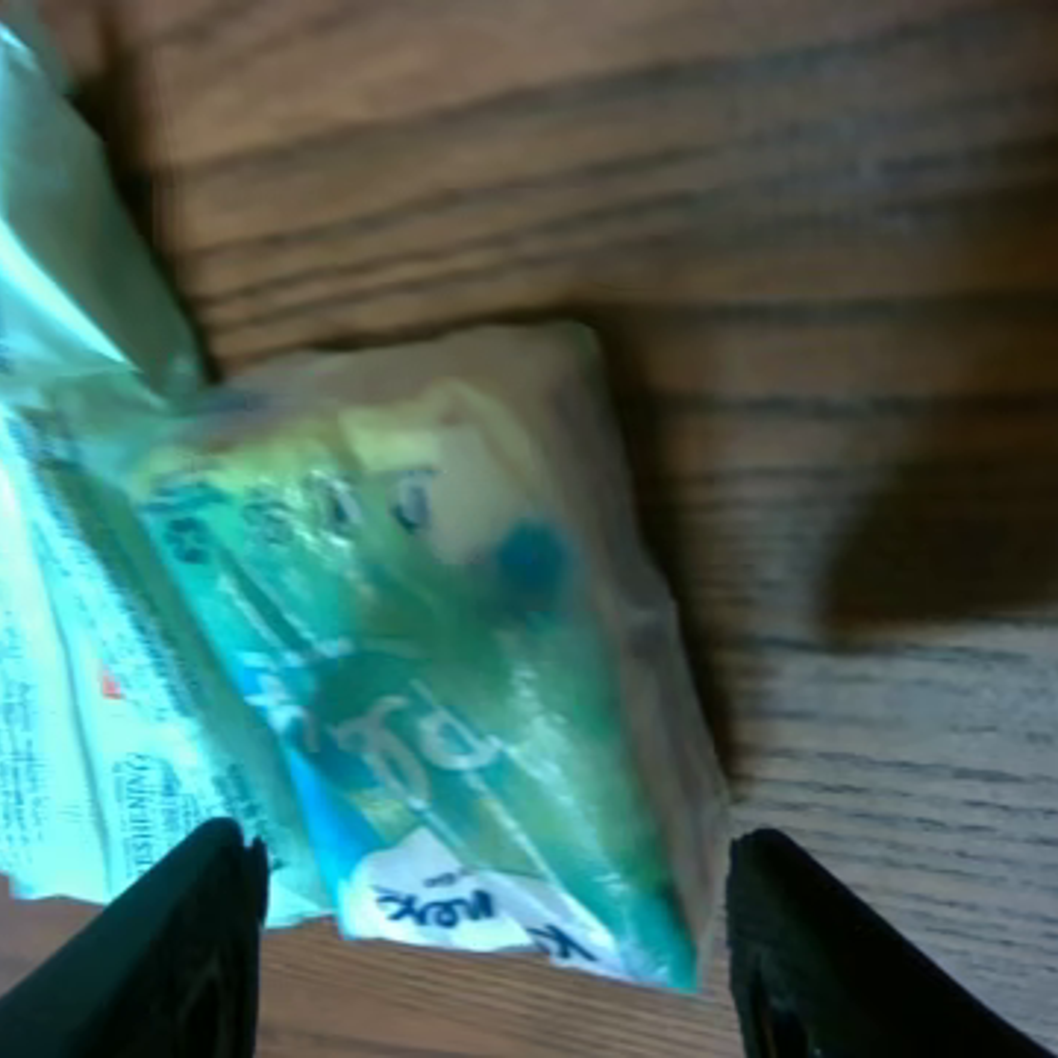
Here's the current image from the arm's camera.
Quick check: the teal packet at (386, 501) wider than 3 cm?
(a) Yes
(b) No
Answer: (a) Yes
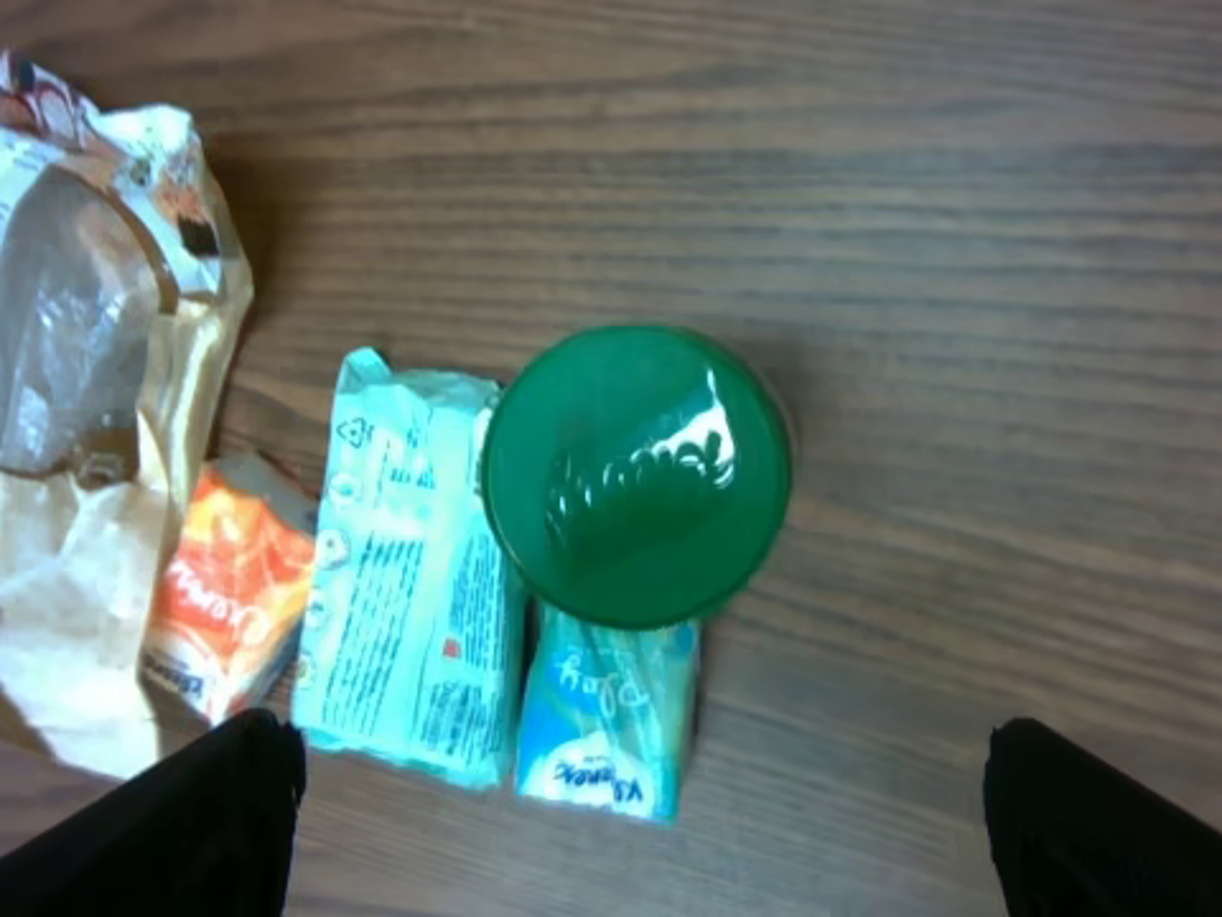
Quick check: the orange packet at (235, 587) wider than 2 cm?
(a) Yes
(b) No
Answer: (a) Yes
